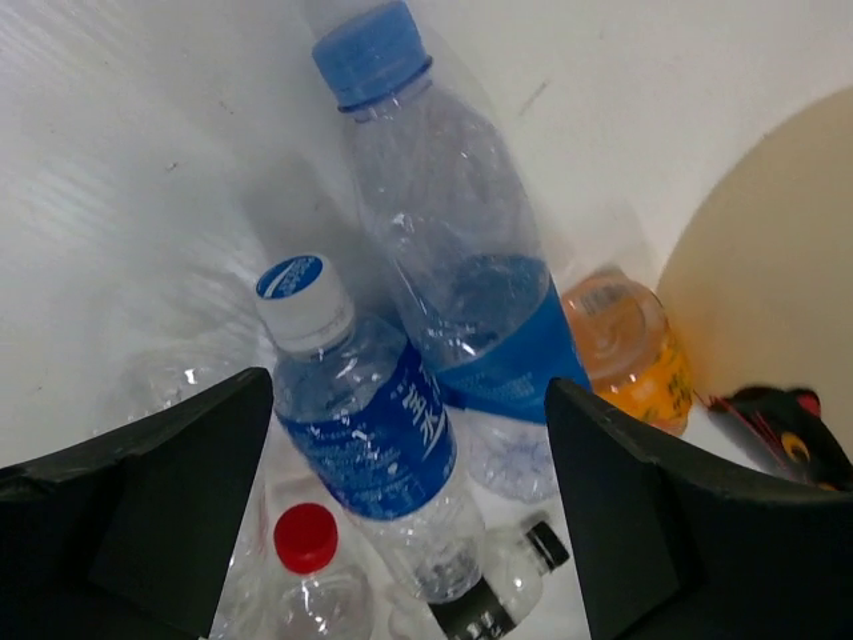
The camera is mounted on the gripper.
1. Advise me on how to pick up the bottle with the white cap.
Grip it gently around its middle so the thin plastic doesn't get crushed.
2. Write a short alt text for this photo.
Several plastic bottles with different coloured caps lie against a white surface between two dark gripper fingers.
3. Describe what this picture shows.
Two black gripper fingers reach toward a group of clear plastic bottles, some with blue labels, beside an orange bottle and a dark, colourfully marked item on a white surface.
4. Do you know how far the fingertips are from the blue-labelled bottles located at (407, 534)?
about 12.2 cm
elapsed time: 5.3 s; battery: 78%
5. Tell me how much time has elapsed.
The elapsed time is 5.3 s.
